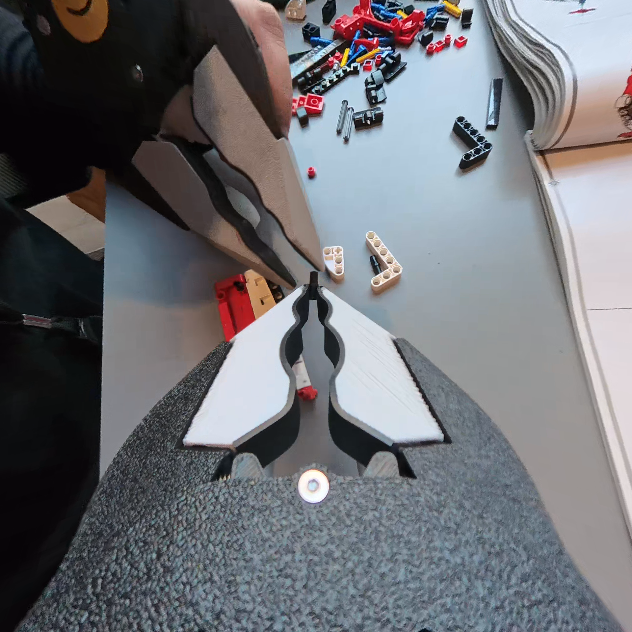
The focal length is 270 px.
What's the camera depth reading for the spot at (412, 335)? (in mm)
~174mm

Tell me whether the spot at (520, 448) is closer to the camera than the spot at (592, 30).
yes

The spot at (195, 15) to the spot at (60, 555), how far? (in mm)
~336mm

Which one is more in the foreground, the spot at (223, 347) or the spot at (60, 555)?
the spot at (223, 347)

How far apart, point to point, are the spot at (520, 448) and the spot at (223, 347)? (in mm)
~166mm

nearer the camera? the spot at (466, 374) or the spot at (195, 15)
the spot at (195, 15)

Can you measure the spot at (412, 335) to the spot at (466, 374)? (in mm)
~38mm

